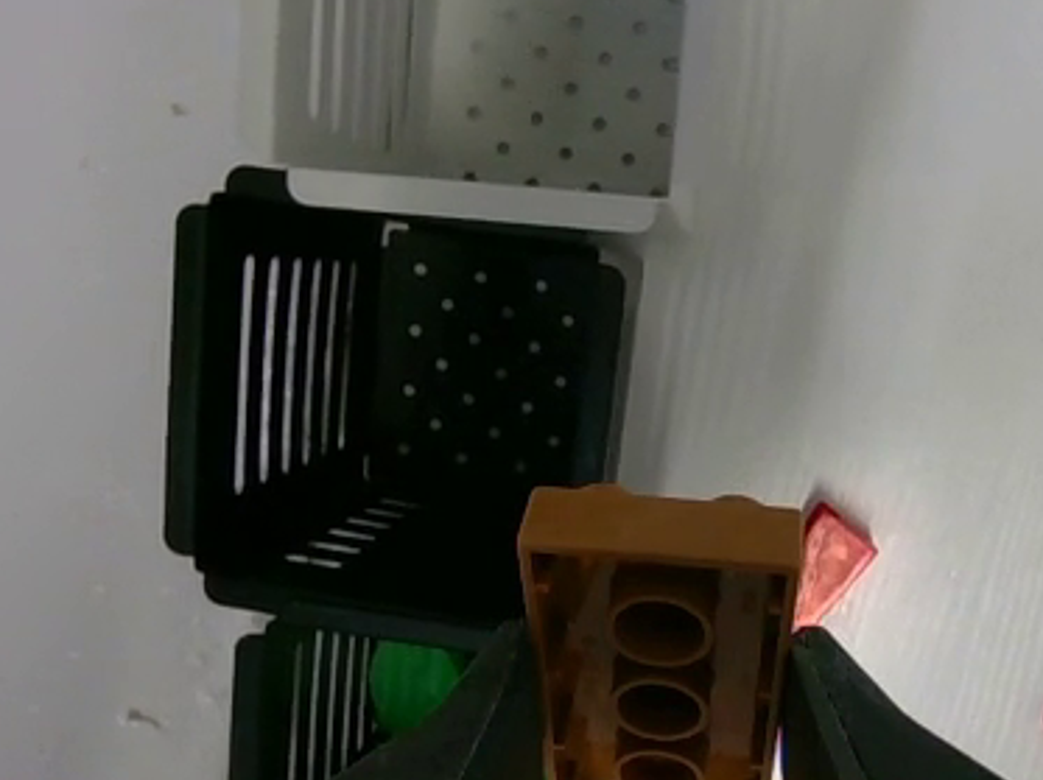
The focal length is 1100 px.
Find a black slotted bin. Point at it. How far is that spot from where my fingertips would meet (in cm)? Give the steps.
Where the fingertips would meet: at (665, 654), depth ≈ 14.9 cm
Black slotted bin: at (381, 376), depth ≈ 31.2 cm
Forward = object depth − fingertip depth = 31.2 − 14.9 = 16.3 cm
Right of the fingertips ≈ -8.4 cm
Down from the fingertips ≈ -5.5 cm
Straight-line distance = √(forward² + right² + down²) = √(16.3² + (-8.4)² + (-5.5)²) = 19.1 cm
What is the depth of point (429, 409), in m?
0.314
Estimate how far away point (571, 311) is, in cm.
30.8
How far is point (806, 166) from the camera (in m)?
0.299
